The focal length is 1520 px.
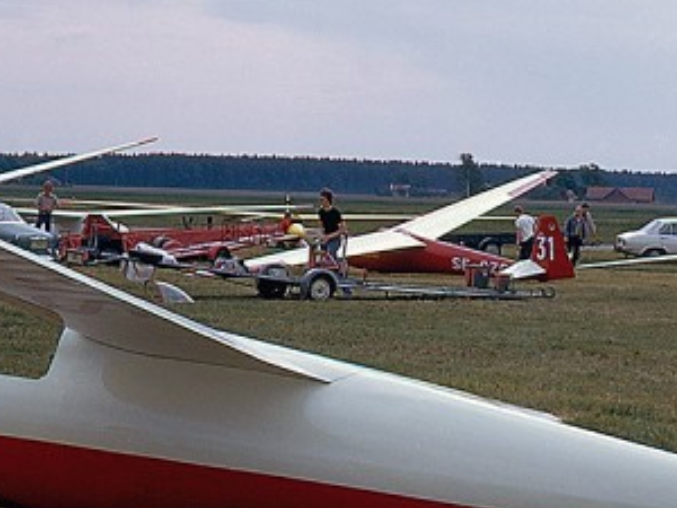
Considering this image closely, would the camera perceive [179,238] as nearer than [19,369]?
No

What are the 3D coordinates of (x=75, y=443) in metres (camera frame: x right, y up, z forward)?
(-1.25, -0.91, 7.32)

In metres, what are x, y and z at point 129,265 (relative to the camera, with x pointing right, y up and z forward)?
(-3.34, -0.19, 24.77)

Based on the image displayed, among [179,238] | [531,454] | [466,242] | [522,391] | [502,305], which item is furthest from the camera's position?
[466,242]

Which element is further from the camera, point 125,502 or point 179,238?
point 179,238

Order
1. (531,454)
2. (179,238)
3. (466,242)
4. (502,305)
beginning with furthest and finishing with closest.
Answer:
1. (466,242)
2. (179,238)
3. (502,305)
4. (531,454)

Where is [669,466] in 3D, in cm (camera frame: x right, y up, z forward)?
(144, -93, 655)

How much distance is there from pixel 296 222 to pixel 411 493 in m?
23.8

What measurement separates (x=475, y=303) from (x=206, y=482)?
51.0 feet

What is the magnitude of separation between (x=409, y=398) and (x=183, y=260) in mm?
21911

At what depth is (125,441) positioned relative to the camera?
727 cm

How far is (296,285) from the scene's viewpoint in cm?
2279

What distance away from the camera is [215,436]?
23.5 ft

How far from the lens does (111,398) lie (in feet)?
24.1

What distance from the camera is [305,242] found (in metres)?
27.6

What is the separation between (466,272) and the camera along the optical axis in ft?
85.2

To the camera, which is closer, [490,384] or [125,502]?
[125,502]

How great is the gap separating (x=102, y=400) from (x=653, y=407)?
20.6ft

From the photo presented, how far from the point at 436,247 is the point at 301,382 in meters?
19.6

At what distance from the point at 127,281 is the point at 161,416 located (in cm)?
1798

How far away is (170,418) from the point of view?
724 centimetres

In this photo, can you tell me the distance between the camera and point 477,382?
13622 mm

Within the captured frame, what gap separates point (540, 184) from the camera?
1109 inches
